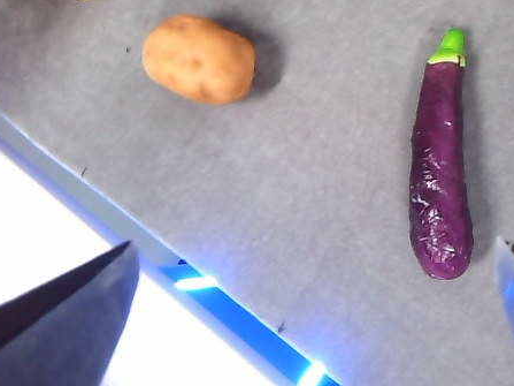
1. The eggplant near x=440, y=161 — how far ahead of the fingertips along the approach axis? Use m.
Roughly 0.201 m
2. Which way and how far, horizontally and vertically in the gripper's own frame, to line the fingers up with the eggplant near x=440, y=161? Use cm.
Right by 7.7 cm and down by 5.6 cm
